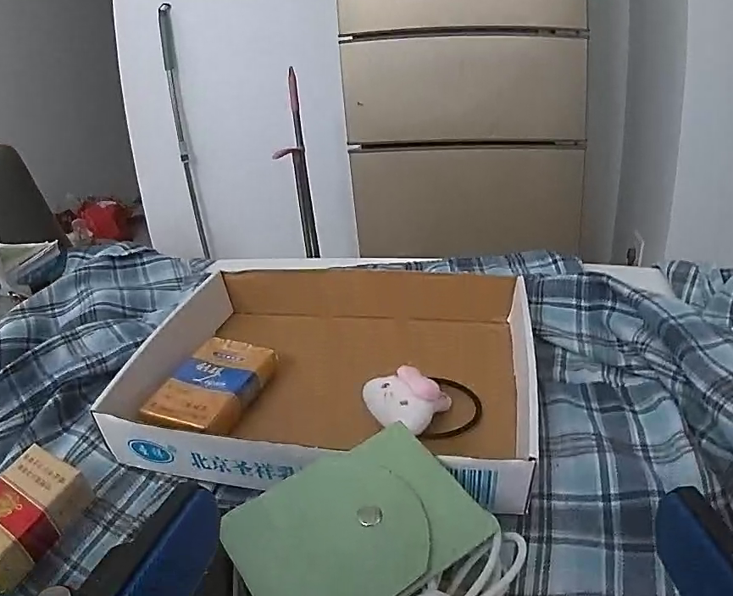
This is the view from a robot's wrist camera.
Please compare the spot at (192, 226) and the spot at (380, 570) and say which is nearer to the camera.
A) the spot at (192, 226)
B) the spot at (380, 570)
B) the spot at (380, 570)

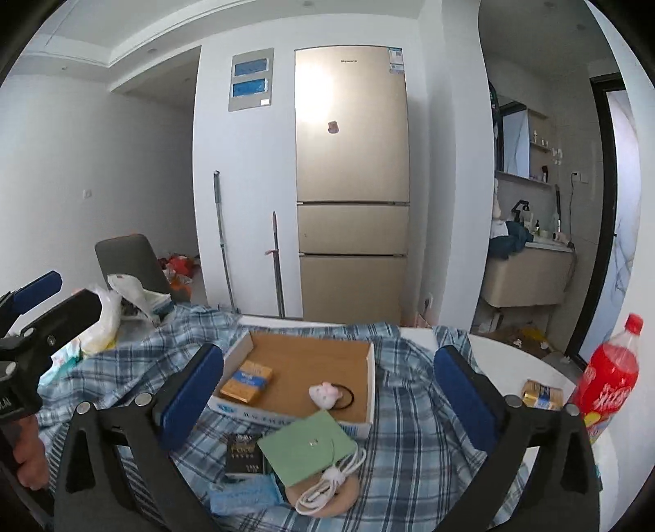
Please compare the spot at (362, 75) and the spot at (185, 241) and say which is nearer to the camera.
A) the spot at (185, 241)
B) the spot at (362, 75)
B) the spot at (362, 75)

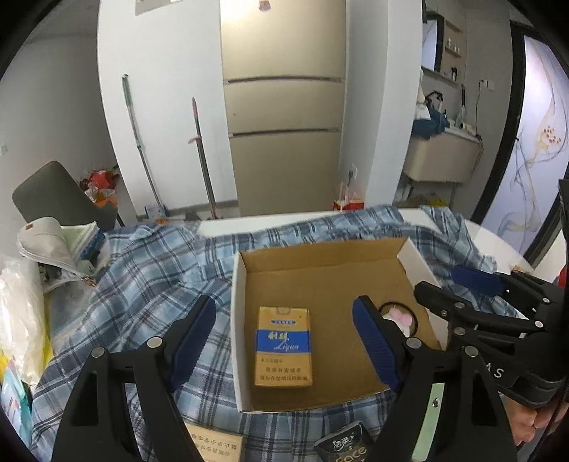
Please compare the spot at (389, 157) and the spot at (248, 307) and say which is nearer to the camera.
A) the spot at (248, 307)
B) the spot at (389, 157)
A) the spot at (248, 307)

